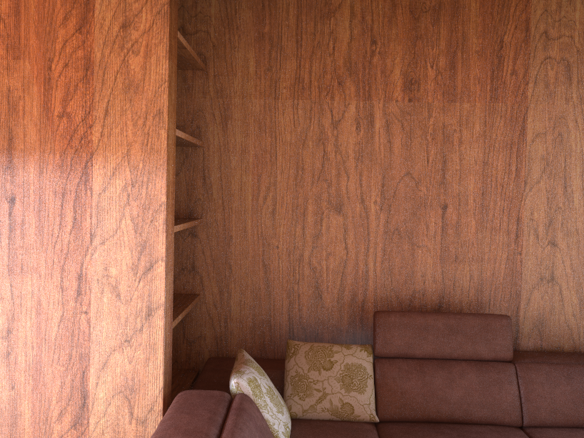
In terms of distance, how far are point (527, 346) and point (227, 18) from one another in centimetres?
219

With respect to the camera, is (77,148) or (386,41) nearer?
(77,148)

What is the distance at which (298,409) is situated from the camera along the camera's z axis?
9.07 ft

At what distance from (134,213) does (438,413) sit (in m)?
1.57

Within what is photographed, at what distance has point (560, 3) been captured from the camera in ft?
10.1

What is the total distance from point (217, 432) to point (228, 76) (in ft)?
5.83

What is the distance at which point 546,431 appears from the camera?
2719 mm

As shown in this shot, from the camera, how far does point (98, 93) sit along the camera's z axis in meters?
2.29

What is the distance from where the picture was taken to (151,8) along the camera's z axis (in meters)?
2.27

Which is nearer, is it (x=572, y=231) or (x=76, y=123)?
(x=76, y=123)

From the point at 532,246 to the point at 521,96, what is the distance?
733 mm

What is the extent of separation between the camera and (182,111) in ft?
10.3

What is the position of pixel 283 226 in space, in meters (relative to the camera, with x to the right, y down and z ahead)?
(-0.04, 0.04, 3.14)

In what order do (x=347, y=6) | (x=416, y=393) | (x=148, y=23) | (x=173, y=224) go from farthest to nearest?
(x=347, y=6)
(x=416, y=393)
(x=173, y=224)
(x=148, y=23)

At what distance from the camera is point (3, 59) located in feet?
7.51

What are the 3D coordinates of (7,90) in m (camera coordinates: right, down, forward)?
(-1.04, -0.47, 2.29)

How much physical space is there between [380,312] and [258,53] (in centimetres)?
139

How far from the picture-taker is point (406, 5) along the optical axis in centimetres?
309

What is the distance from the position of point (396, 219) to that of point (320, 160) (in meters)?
0.47

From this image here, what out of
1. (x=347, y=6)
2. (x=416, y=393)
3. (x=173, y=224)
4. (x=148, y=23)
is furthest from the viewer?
(x=347, y=6)

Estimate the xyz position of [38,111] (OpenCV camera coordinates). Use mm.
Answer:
(-928, -395, 2296)

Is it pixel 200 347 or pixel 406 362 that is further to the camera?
pixel 200 347

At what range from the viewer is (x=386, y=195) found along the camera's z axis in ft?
10.3
